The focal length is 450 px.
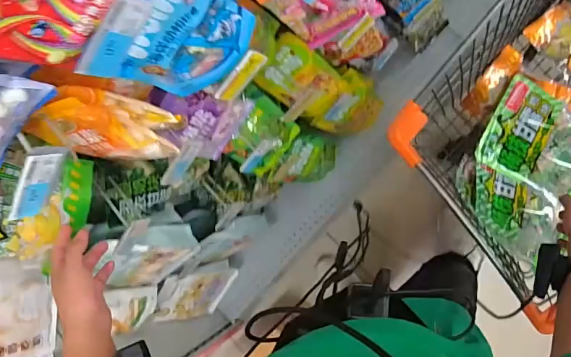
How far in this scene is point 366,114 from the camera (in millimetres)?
1158

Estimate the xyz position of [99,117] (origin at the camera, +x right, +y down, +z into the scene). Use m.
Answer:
(-0.219, -0.082, 0.503)

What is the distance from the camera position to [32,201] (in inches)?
15.86

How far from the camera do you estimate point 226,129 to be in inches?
32.47

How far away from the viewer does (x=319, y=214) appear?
133.8 cm

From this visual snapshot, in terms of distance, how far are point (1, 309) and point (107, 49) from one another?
0.47 meters

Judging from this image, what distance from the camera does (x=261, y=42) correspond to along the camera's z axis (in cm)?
79.3

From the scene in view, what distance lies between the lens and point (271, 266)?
4.532 feet

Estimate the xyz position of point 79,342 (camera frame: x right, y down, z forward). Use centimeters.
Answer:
(-23.2, 17.4, 43.5)

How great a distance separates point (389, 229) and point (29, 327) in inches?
40.02

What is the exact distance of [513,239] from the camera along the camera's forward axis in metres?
0.74

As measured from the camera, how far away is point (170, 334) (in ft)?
3.96

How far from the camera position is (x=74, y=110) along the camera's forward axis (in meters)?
0.49

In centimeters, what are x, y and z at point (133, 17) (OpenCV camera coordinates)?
(-12.5, -14.4, 35.1)
